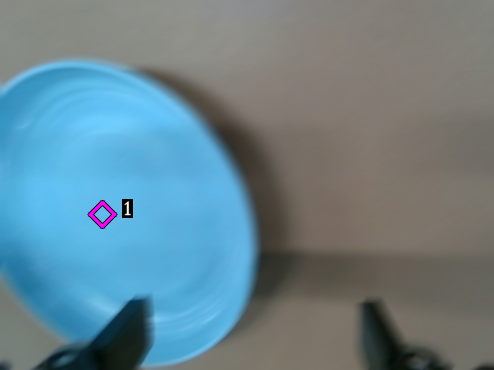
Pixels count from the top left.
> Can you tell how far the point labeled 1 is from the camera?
approx. 24.5 cm
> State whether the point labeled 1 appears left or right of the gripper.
left
